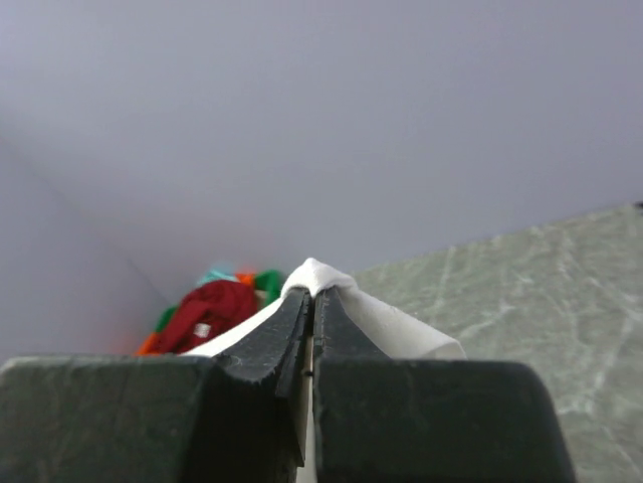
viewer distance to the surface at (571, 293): 63.4 cm.
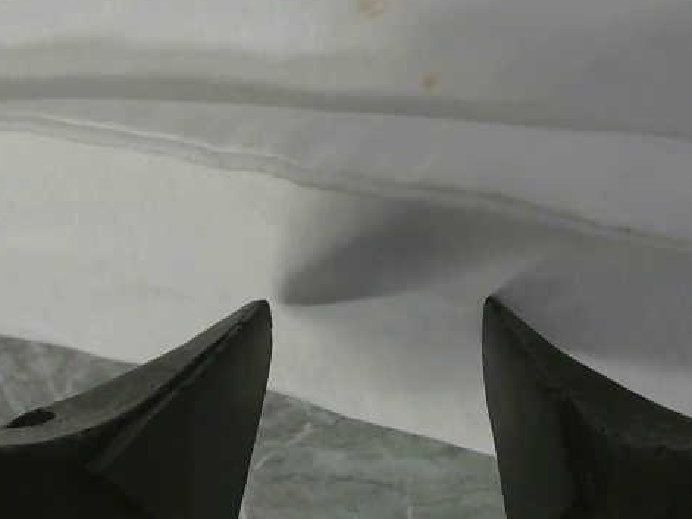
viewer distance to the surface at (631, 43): 10.0 cm.
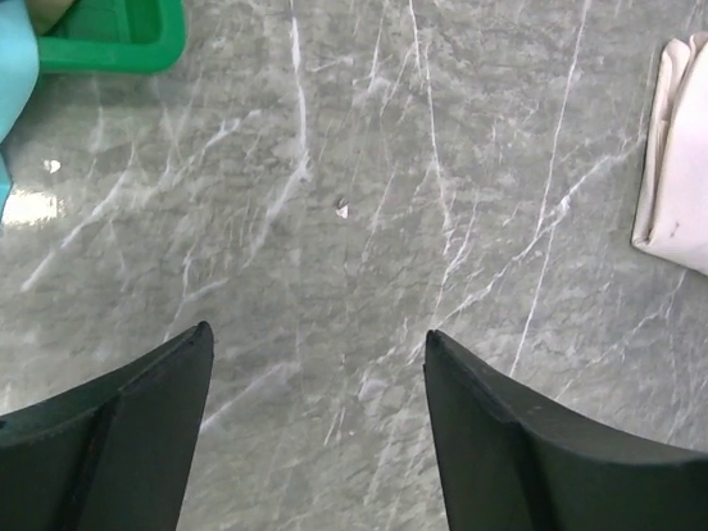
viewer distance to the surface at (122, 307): 28.0 cm.
